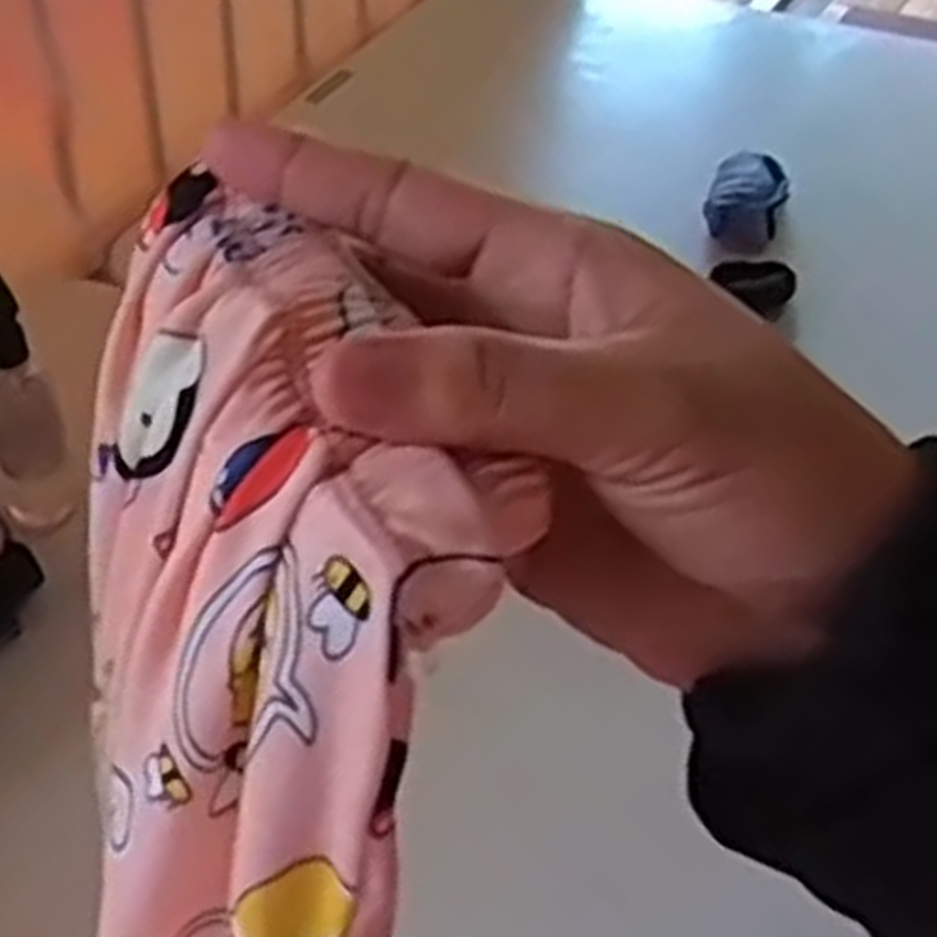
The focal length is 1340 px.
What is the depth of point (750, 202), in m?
1.09
